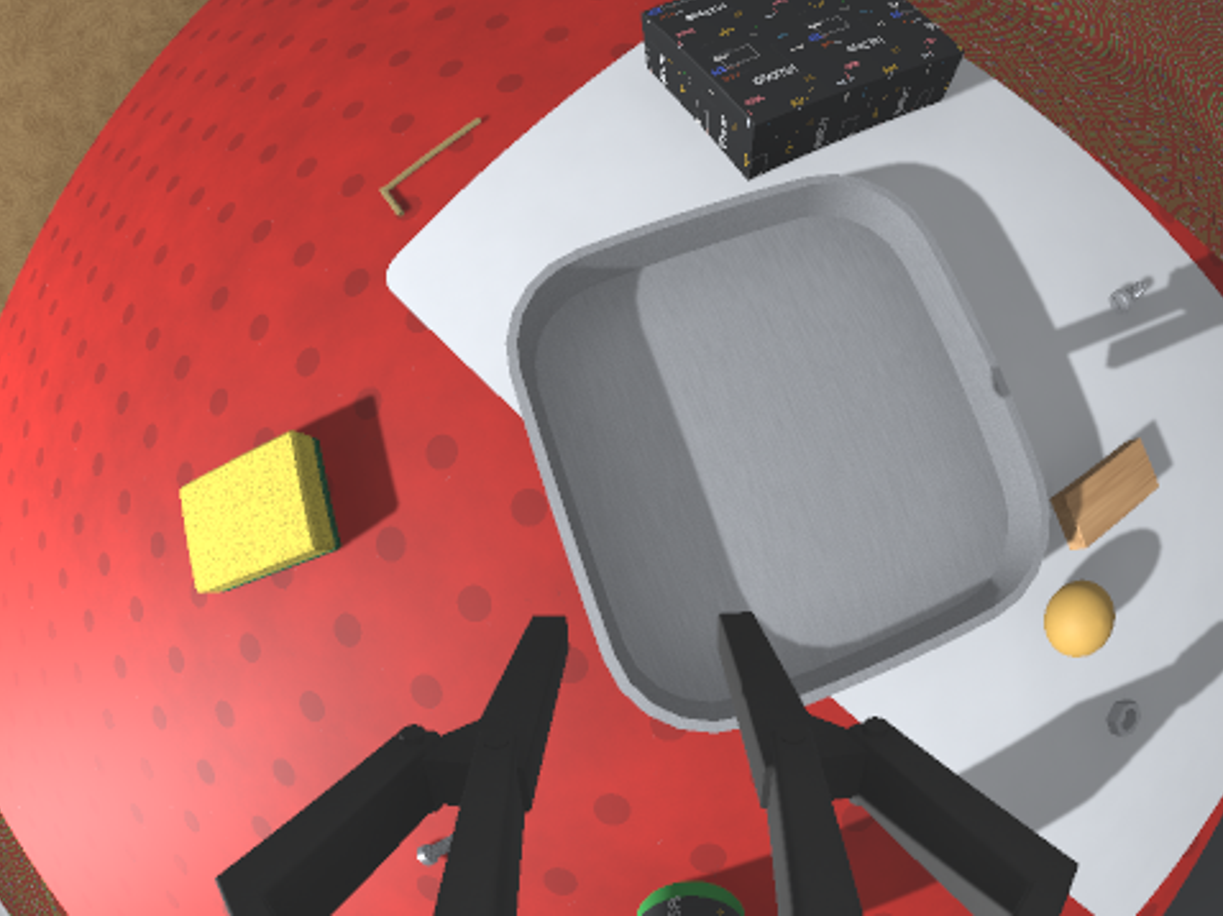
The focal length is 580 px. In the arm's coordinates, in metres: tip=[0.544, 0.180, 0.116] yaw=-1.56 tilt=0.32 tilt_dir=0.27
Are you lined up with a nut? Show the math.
Nut: at (1129, 720)
Going straight down, the gripper lands at: (665, 595)
Gap right in the image ≈ 0.271 m
Gap up in the image ≈ -0.098 m
Image right, in the arm's axes = (cos(yaw), sin(yaw)) = (cos(-1.56), sin(-1.56)) = (0.011, -1.000)
Image up, in the arm's axes = (-sin(yaw), cos(yaw)) = (1.000, 0.011)
Move = gap right · image right + gap up · image up = 0.271 · (0.011, -1.000) + (-0.098) · (1.000, 0.011) = (-0.095, -0.272) m
Target = tip + move = (0.544, 0.180) + (-0.095, -0.272) = (0.449, -0.092) m
Distance to move = √((-0.095)² + (-0.272)²) = 0.288 m
Lined up (within 0.02 m)? 0.288 ≥ 0.02, so no
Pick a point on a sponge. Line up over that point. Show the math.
Sponge: at (259, 515)
Going straight down, the gripper lands at: (665, 595)
Gap right in the image ≈ -0.218 m
Gap up in the image ≈ 0.036 m
Image right, in the arm's axes = (cos(yaw), sin(yaw)) = (cos(-1.56), sin(-1.56)) = (0.011, -1.000)
Image up, in the arm's axes = (-sin(yaw), cos(yaw)) = (1.000, 0.011)
Move = gap right · image right + gap up · image up = -0.218 · (0.011, -1.000) + 0.036 · (1.000, 0.011) = (0.034, 0.218) m
Target = tip + move = (0.544, 0.180) + (0.034, 0.218) = (0.578, 0.398) m
Distance to move = √(0.034² + 0.218²) = 0.221 m
Lined up before the move (within 0.02 m)? 0.221 ≥ 0.02, so no
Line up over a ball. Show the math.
Ball: at (1078, 617)
Going straight down, the gripper lands at: (665, 595)
Gap right in the image ≈ 0.201 m
Gap up in the image ≈ -0.024 m
Image right, in the arm's axes = (cos(yaw), sin(yaw)) = (cos(-1.56), sin(-1.56)) = (0.011, -1.000)
Image up, in the arm's axes = (-sin(yaw), cos(yaw)) = (1.000, 0.011)
Move = gap right · image right + gap up · image up = 0.201 · (0.011, -1.000) + (-0.024) · (1.000, 0.011) = (-0.022, -0.201) m
Target = tip + move = (0.544, 0.180) + (-0.022, -0.201) = (0.522, -0.021) m
Distance to move = √((-0.022)² + (-0.201)²) = 0.202 m
Lined up before the move (within 0.02 m)? 0.202 ≥ 0.02, so no
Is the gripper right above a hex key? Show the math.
Hex key: at (420, 162)
Going straight down, the gripper lands at: (665, 595)
Gap right in the image ≈ -0.149 m
Gap up in the image ≈ 0.262 m
Image right, in the arm's axes = (cos(yaw), sin(yaw)) = (cos(-1.56), sin(-1.56)) = (0.011, -1.000)
Image up, in the arm's axes = (-sin(yaw), cos(yaw)) = (1.000, 0.011)
Move = gap right · image right + gap up · image up = -0.149 · (0.011, -1.000) + 0.262 · (1.000, 0.011) = (0.260, 0.152) m
Target = tip + move = (0.544, 0.180) + (0.260, 0.152) = (0.804, 0.332) m
Distance to move = √(0.260² + 0.152²) = 0.301 m
Lined up (within 0.02 m)? 0.301 ≥ 0.02, so no
